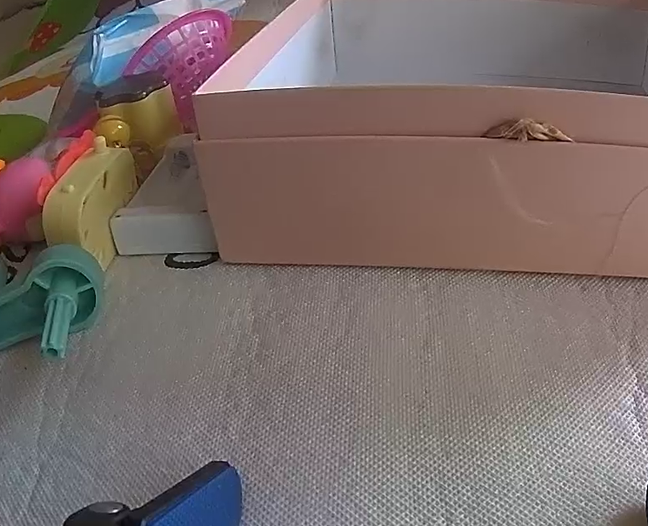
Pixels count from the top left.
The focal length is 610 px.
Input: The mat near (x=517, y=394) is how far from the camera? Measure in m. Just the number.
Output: 0.170
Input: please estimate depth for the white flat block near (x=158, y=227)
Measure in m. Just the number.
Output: 0.243
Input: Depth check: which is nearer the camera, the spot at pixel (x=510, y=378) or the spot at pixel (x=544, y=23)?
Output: spot at pixel (x=510, y=378)
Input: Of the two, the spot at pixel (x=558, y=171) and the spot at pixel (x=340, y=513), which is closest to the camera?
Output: spot at pixel (x=340, y=513)
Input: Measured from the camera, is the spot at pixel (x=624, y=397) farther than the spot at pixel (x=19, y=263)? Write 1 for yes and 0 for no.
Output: 0
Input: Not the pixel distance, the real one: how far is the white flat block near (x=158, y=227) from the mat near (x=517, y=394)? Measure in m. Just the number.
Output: 0.151
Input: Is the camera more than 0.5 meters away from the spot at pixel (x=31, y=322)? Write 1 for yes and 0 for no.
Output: 0
